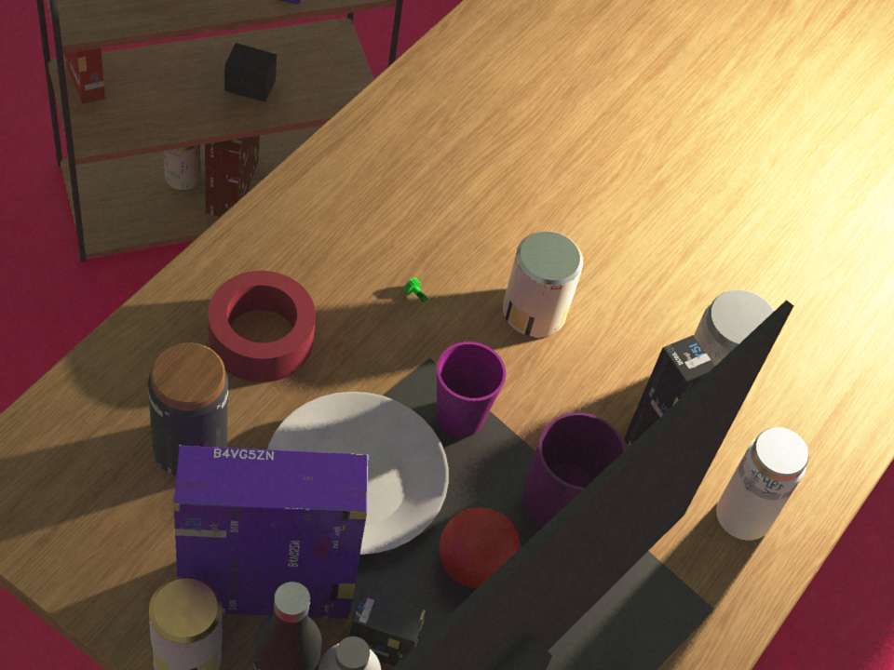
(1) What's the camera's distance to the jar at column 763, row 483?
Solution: 161 centimeters
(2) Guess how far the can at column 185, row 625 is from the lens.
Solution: 145 centimeters
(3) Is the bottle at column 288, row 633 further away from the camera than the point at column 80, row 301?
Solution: no
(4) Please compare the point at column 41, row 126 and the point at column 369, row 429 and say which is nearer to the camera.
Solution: the point at column 369, row 429
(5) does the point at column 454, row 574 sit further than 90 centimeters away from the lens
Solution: yes
